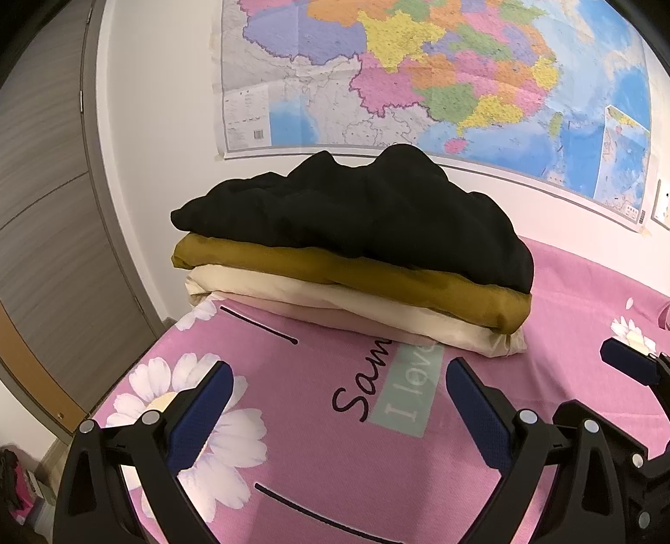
Find the distance between the rumpled black garment at pixel (372, 216) and the camera. Answer in inches. Number only.
8

In the actual world, the rumpled black garment at pixel (372, 216) is how far from the pink bedsheet at pixel (316, 455)? Answer in inches. Number only.
8

what depth is the large coloured map at pixel (423, 70) at
Answer in inches. Number only.
12

Work out which of pixel (400, 190) and the pink bedsheet at pixel (316, 455) is closer to the camera.
pink bedsheet at pixel (316, 455)

Guess how far pixel (247, 486) is from the lens. Answer in inches. Number only.
5

